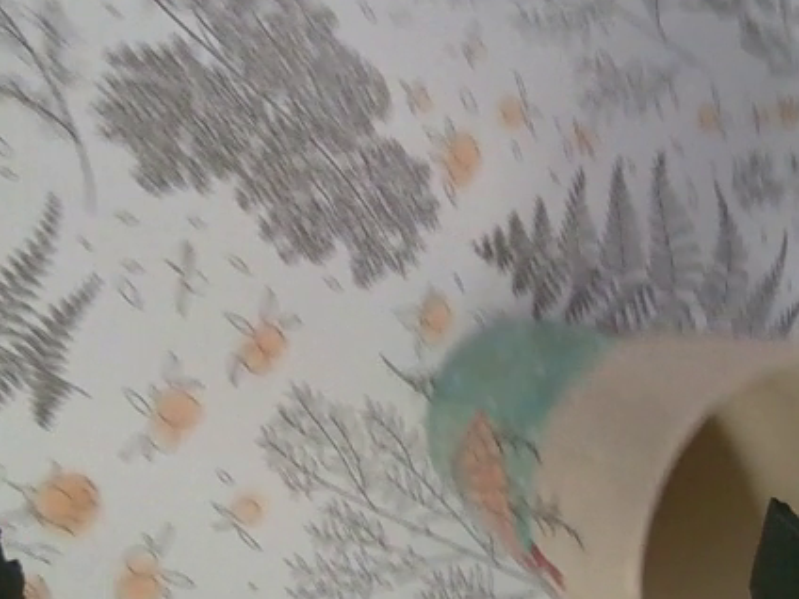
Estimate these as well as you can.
1. Tell me whether the beige mug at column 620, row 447 is left or right of the end effector.
right
